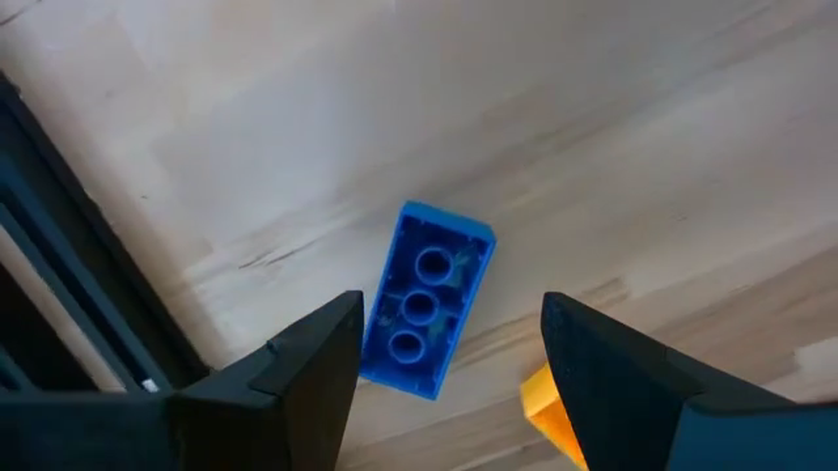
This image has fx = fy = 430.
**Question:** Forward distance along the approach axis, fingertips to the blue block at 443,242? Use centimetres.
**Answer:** 4.0 centimetres

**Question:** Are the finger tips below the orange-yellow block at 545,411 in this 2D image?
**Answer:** no

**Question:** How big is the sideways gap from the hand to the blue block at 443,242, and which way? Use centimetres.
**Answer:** 0.3 centimetres left

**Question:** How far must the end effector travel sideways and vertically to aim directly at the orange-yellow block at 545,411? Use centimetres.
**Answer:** 3.7 centimetres right and 6.1 centimetres down

